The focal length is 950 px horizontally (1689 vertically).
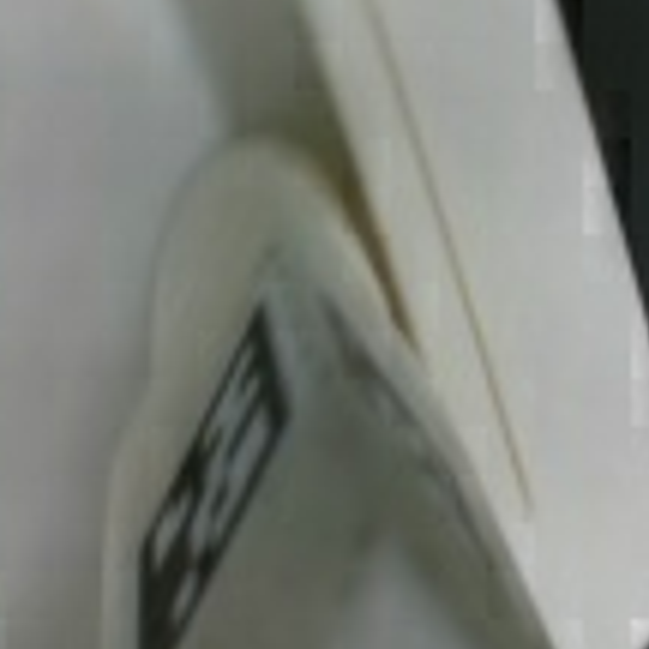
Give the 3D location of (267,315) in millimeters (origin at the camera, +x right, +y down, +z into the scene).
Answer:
(-6, -1, 95)

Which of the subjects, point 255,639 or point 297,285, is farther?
point 297,285

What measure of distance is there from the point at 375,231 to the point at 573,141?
0.03 m

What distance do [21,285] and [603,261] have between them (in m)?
0.08

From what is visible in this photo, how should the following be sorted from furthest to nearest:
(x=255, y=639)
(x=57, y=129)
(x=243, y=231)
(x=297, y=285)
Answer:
(x=57, y=129)
(x=243, y=231)
(x=297, y=285)
(x=255, y=639)

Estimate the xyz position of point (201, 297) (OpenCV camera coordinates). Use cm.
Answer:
(-1.5, -0.2, 11.7)

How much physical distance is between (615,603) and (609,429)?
15 millimetres

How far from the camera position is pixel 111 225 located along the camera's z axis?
0.14m

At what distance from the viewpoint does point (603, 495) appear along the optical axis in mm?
134

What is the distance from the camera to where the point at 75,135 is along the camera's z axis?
0.14 m

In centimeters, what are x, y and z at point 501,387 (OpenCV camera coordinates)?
(2.4, 0.5, 12.9)

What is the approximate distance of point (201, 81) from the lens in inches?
5.57

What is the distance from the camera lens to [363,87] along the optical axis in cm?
11.8

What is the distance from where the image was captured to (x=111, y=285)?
0.14 m

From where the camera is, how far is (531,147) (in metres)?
0.12

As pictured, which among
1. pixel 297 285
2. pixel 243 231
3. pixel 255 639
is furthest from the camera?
pixel 243 231

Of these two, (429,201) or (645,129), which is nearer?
(429,201)

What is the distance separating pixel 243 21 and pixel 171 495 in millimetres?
57

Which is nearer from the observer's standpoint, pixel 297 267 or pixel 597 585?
pixel 297 267

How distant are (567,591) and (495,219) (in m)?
0.03

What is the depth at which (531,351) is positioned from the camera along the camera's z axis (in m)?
0.13

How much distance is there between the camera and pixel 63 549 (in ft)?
0.49
